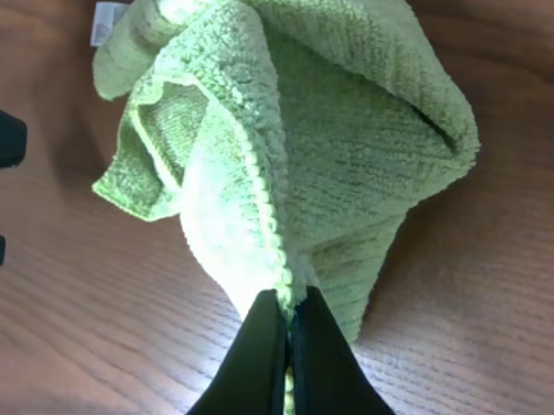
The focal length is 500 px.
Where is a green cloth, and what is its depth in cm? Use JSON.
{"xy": [296, 128], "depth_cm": 18.2}
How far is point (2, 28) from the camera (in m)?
0.33
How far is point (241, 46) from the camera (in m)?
0.13
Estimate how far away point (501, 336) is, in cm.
18.6
